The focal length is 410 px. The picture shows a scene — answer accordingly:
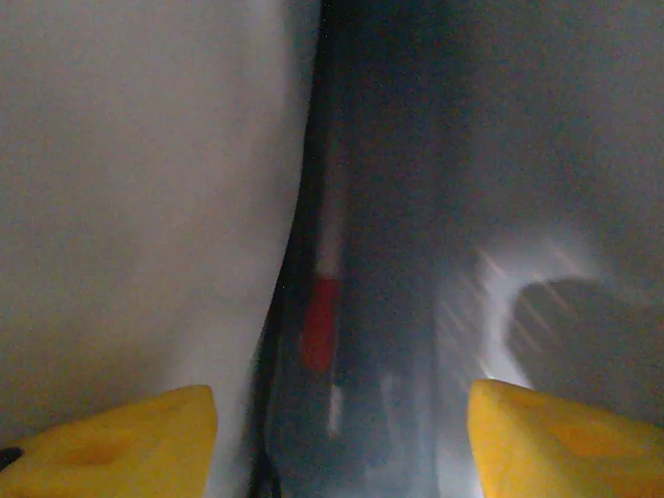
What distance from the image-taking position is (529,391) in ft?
0.266

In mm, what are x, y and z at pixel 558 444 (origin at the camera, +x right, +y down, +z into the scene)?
(35, 29, 62)

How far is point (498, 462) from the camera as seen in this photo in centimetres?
7.8

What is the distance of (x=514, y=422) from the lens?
0.234 ft

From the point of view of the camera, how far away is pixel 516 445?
7.0cm

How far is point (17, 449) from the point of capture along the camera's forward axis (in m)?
0.064

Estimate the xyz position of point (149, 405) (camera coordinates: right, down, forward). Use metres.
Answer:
(-0.035, 0.030, 0.079)

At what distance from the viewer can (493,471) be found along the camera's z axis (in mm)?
80

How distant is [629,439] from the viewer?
64 mm

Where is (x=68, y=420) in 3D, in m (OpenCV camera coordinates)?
(-0.053, 0.034, 0.082)

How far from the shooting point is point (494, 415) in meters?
0.079

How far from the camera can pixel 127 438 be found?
0.070 metres
